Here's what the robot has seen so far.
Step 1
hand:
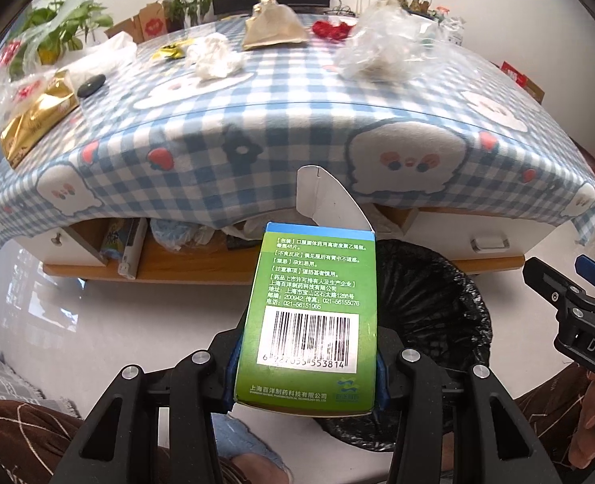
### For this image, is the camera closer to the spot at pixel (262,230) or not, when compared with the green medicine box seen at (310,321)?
nope

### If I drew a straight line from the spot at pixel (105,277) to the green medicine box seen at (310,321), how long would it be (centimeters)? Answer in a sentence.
The spot at pixel (105,277) and the green medicine box seen at (310,321) are 52.9 centimeters apart.

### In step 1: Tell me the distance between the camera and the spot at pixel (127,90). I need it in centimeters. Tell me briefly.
The spot at pixel (127,90) sits 20.5 centimeters from the camera.

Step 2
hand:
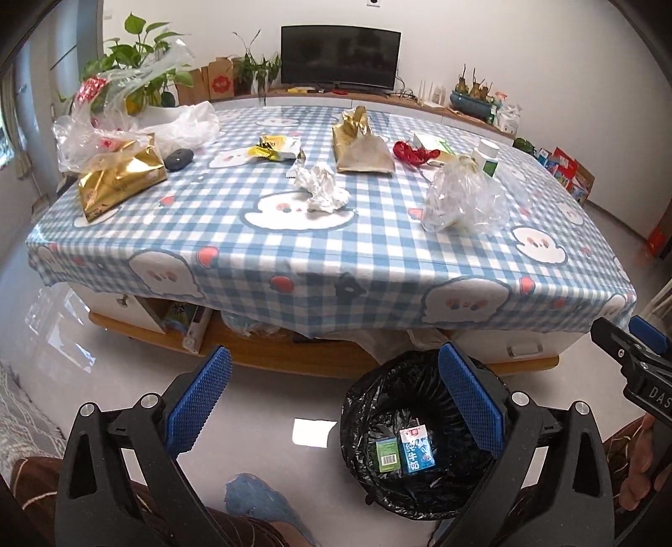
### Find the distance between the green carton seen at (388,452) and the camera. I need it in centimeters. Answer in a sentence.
The z-distance from the camera to the green carton seen at (388,452) is 44.9 centimeters.

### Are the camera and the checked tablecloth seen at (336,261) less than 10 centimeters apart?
nope

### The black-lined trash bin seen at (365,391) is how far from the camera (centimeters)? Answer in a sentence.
In camera coordinates, the black-lined trash bin seen at (365,391) has a depth of 32.9 centimeters.

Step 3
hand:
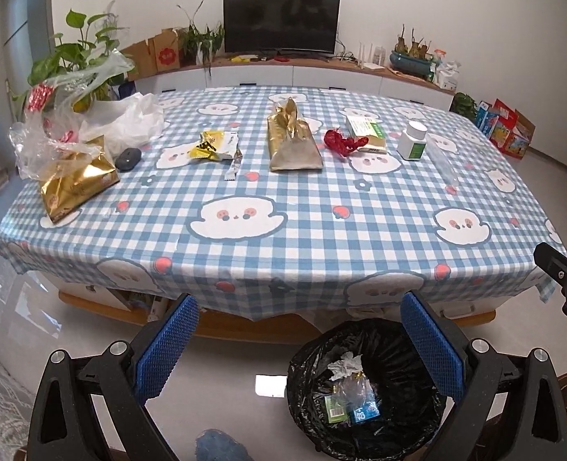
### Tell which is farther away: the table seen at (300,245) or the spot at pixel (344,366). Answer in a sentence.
From the camera's viewpoint, the farther of the table seen at (300,245) and the spot at pixel (344,366) is the spot at pixel (344,366).

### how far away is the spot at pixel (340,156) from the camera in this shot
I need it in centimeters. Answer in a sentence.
In this image, the depth of the spot at pixel (340,156) is roughly 41.5 centimeters.

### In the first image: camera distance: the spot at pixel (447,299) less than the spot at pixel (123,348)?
yep

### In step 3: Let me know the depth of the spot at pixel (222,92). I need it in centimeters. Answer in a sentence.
The spot at pixel (222,92) has a depth from the camera of 62.8 centimeters.

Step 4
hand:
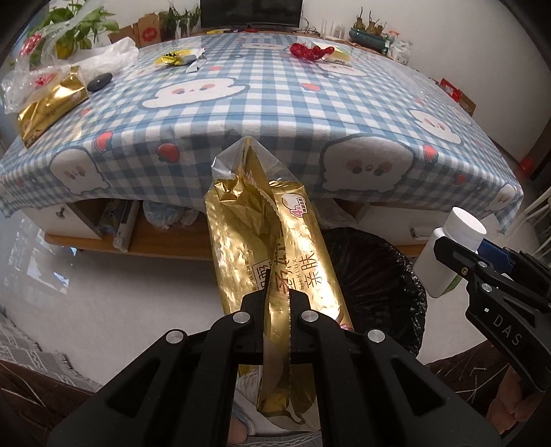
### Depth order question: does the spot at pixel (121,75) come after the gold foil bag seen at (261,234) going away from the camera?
yep

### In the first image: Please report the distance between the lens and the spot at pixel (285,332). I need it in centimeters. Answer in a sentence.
From where the picture was taken, the spot at pixel (285,332) is about 7.9 centimeters away.

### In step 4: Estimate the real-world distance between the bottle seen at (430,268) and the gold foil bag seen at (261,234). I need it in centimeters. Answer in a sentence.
The vector from the bottle seen at (430,268) to the gold foil bag seen at (261,234) has a length of 13.9 centimeters.

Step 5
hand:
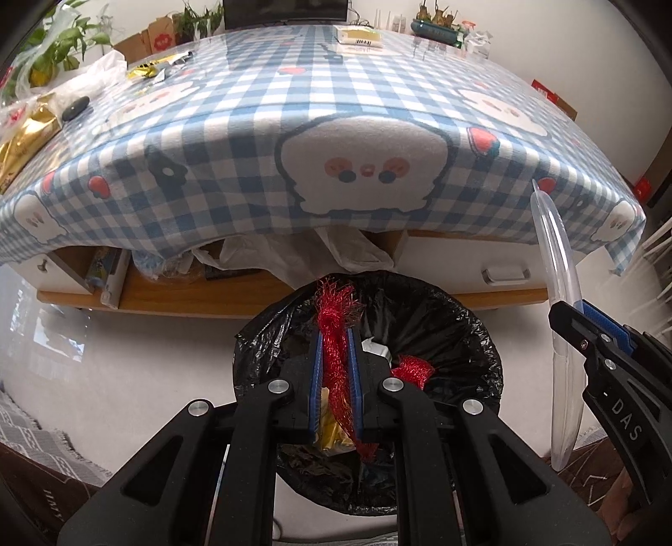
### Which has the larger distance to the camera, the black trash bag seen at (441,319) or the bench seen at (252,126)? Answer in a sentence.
Comparing the black trash bag seen at (441,319) with the bench seen at (252,126), the object at greater depth is the black trash bag.

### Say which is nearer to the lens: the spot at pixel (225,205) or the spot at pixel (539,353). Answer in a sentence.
Of the spot at pixel (225,205) and the spot at pixel (539,353), the camera is closer to the spot at pixel (225,205).

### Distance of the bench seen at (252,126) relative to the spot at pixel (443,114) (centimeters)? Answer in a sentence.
Taking depth into account, the spot at pixel (443,114) and the bench seen at (252,126) are 11.8 centimeters apart.

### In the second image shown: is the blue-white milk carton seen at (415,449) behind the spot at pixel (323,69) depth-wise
nope

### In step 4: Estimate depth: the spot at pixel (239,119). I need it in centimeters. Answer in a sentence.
The depth at the spot at pixel (239,119) is 16.0 centimeters.

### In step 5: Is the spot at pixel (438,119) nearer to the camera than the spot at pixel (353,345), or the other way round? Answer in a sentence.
The spot at pixel (353,345) and the spot at pixel (438,119) differ in depth, and the closer of them is the spot at pixel (353,345).

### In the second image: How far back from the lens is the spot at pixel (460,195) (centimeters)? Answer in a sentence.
Along the camera's viewing axis, the spot at pixel (460,195) is 22.5 centimeters out.

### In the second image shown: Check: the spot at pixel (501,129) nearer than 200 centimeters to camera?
yep

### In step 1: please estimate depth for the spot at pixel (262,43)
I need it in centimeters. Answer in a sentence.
The camera is separated from the spot at pixel (262,43) by 22.5 centimeters.

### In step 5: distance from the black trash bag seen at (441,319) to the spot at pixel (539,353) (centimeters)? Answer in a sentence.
A string stretched from the black trash bag seen at (441,319) to the spot at pixel (539,353) would measure 50.4 centimeters.

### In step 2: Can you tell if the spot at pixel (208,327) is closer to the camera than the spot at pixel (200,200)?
nope

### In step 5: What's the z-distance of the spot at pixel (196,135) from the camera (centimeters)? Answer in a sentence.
The estimated depth of the spot at pixel (196,135) from the camera is 11.5 centimeters.

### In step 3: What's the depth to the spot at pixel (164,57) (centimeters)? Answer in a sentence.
Along the camera's viewing axis, the spot at pixel (164,57) is 121.8 centimeters out.

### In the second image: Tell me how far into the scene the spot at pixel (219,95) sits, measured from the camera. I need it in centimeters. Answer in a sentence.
Along the camera's viewing axis, the spot at pixel (219,95) is 123.1 centimeters out.

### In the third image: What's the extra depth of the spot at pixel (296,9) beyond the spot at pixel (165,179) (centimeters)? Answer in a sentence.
The camera's distance to the spot at pixel (296,9) is greater than its distance to the spot at pixel (165,179) by 73.4 centimeters.

